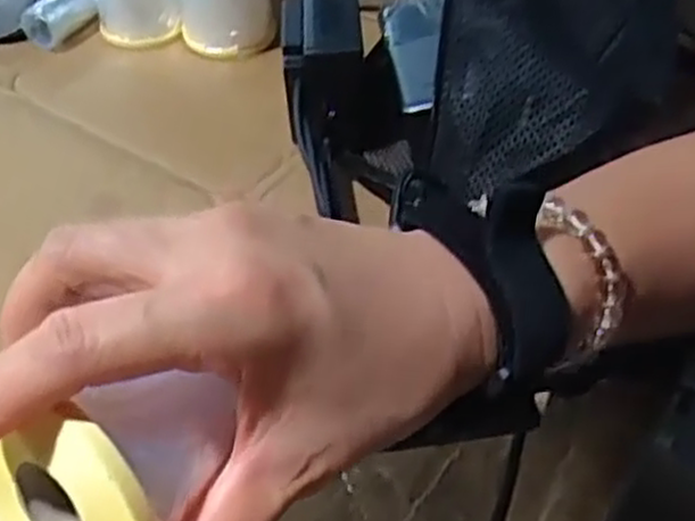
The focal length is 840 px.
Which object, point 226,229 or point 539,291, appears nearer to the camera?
point 226,229

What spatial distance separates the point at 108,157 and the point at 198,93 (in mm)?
100

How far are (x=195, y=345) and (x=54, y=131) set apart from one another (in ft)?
1.315

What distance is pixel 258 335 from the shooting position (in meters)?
0.206

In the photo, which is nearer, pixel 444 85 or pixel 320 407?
pixel 320 407

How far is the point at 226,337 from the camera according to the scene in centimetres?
20.4

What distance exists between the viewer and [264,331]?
0.679 ft

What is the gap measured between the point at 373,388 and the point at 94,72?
465mm

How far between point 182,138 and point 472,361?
13.96 inches

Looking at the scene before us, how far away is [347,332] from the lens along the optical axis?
0.219 metres

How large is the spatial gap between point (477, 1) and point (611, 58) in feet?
0.313

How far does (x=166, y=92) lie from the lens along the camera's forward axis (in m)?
0.589

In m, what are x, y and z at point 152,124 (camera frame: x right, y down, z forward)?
(-0.133, -0.093, 0.557)

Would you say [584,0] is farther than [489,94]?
Yes

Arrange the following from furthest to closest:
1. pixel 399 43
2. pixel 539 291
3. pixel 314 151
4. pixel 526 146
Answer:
pixel 399 43 > pixel 314 151 > pixel 526 146 > pixel 539 291

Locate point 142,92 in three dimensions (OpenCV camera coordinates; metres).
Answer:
(-0.148, -0.121, 0.589)

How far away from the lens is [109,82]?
0.602m

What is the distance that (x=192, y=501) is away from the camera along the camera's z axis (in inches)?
8.93

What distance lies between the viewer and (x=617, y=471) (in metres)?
0.386

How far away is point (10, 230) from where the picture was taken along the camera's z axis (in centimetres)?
47.2

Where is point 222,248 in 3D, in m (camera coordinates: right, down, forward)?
(-0.032, -0.003, 0.214)

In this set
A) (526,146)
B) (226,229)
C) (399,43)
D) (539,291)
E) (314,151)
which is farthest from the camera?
(399,43)

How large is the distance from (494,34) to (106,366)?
1.053 ft
